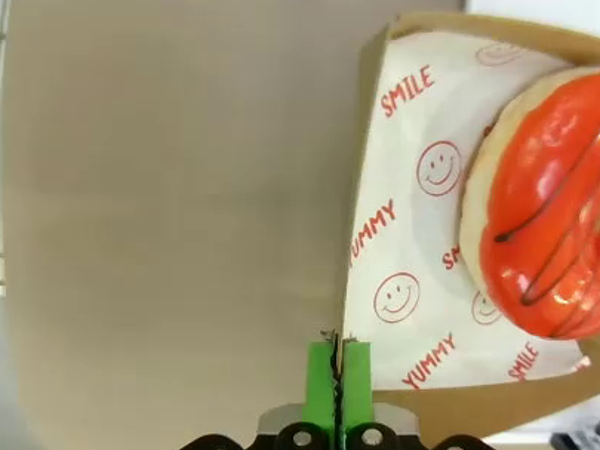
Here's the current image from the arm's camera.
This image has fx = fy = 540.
> Is the surface at x=208, y=360 farther from the camera than the surface at x=319, y=71? True or false?
True
> distance from camera to the surface at x=3, y=353? No need to be exact. Write numbers in words.
One hundred thirty centimetres
> Could you tell me how far apart the surface at x=353, y=67 and the surface at x=3, y=353 really are? No need to be exact. Write numbers in words.
One hundred thirty-nine centimetres
> What's the distance to the surface at x=577, y=18 from the camera position? No need to be exact. Write numbers in words.
Twenty-seven centimetres
> Depth to the surface at x=11, y=65, please. No need to be exact. Write numbers in words.
Twenty-nine centimetres
> Work out how far the surface at x=138, y=99 is from the camera's viewpoint. No need to be exact. Write numbers in words.
Twenty-nine centimetres
> I want to know how far the surface at x=353, y=67 is from the camera. No need to be exact. Write numbers in words.
Twenty-nine centimetres
